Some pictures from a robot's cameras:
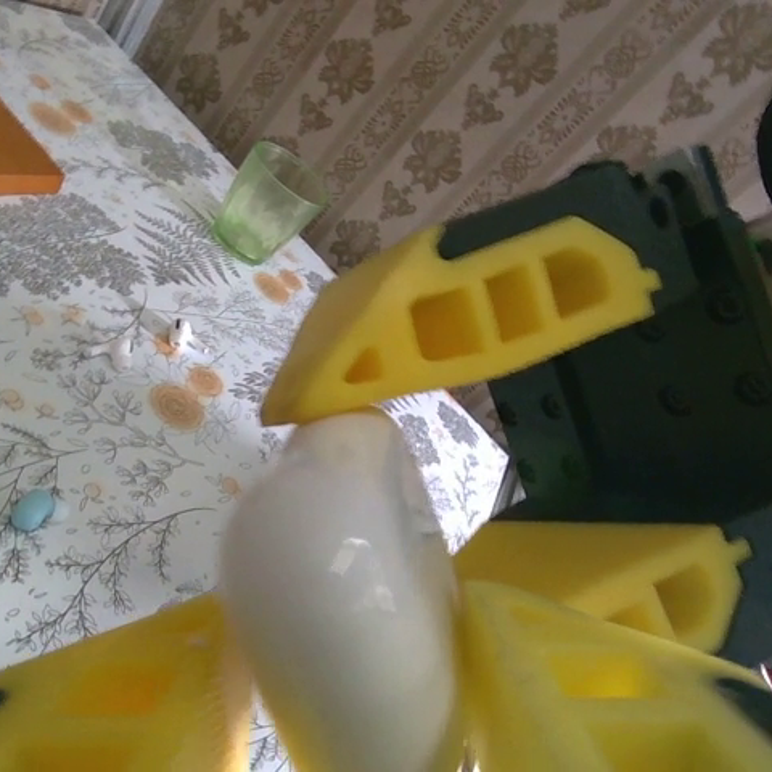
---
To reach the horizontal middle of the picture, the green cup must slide right.
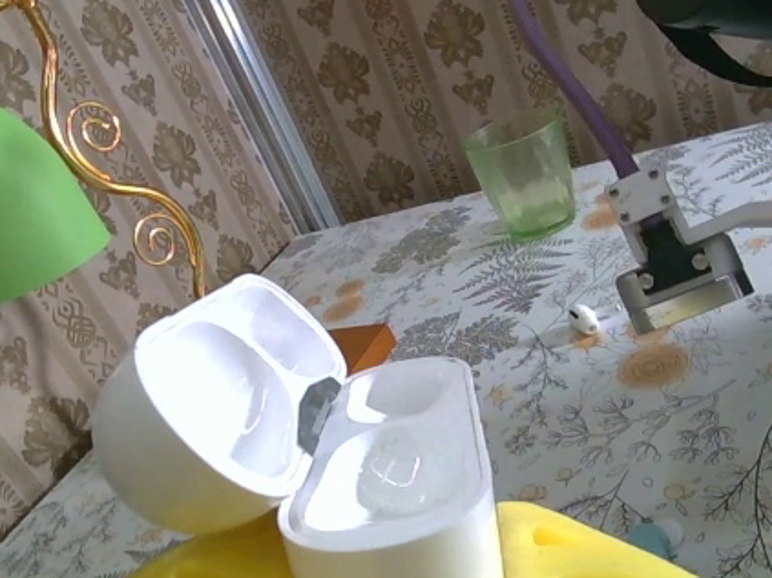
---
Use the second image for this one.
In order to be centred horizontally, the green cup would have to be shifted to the left.
